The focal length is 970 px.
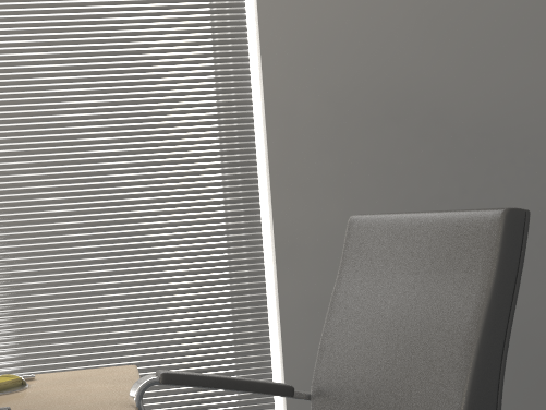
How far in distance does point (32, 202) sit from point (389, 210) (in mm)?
1154

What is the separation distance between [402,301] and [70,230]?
1.63 m

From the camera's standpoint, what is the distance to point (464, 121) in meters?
3.25

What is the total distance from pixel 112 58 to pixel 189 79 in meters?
0.25

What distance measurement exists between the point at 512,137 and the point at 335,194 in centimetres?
65

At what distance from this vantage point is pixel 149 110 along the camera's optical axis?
10.2 ft

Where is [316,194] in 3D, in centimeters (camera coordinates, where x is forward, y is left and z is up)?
(314, -14, 3)

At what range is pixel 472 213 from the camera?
5.13 feet

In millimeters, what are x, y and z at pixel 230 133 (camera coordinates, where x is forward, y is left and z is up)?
(3154, 139, 233)

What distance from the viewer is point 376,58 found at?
3.19 m

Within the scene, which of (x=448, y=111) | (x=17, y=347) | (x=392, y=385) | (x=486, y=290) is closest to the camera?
(x=486, y=290)

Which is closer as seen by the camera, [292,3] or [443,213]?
[443,213]

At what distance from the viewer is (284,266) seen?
3114 millimetres

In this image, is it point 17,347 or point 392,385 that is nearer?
point 392,385

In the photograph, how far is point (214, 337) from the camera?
123 inches

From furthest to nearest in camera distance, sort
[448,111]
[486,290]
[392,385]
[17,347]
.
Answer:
[448,111] → [17,347] → [392,385] → [486,290]

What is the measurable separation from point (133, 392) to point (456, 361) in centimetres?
60

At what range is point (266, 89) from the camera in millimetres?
3111

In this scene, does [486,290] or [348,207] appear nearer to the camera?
[486,290]

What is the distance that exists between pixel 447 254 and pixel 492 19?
1.88 metres

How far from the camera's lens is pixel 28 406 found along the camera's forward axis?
181 cm

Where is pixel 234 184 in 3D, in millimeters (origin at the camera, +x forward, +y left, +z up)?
(3153, 125, 66)

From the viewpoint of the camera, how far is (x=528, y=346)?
10.8ft
